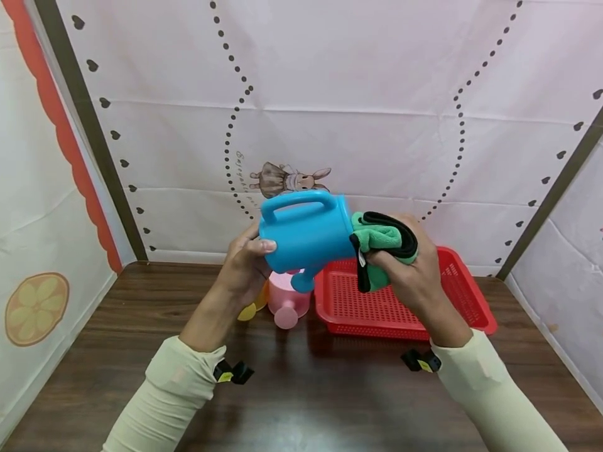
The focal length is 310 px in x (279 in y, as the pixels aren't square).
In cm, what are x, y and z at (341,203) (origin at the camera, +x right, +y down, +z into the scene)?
(4.9, -3.1, 37.9)

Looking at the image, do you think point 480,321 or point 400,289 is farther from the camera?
point 480,321

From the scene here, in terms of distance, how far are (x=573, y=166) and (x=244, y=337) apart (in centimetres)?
77.9

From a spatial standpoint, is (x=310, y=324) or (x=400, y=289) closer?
(x=400, y=289)

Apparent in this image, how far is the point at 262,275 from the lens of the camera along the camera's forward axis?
1.514 ft

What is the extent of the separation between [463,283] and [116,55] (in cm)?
81.1

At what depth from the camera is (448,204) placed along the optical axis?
0.693 metres

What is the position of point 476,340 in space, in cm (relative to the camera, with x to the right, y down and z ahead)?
(20.8, 15.1, 36.1)

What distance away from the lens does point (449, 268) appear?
2.383 feet

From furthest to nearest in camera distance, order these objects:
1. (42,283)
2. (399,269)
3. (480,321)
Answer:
(480,321)
(42,283)
(399,269)

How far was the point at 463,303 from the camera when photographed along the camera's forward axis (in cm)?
65.1

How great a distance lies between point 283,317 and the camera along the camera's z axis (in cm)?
54.4

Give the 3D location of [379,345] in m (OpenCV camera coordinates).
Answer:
(0.161, 0.274, 0.630)

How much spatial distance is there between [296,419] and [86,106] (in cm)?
69.9

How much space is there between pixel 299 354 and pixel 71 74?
686mm

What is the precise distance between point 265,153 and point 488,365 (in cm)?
51.4

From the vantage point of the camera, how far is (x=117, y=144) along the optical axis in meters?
0.594

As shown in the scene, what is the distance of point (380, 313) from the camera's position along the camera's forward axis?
27.22 inches

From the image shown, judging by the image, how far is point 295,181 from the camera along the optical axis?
0.653 meters

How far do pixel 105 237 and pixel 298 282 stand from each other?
477 mm

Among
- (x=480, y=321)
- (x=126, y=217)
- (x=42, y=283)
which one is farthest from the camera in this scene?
(x=126, y=217)

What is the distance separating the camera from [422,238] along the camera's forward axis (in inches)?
14.03

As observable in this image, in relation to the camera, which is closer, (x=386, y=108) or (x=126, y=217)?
(x=386, y=108)
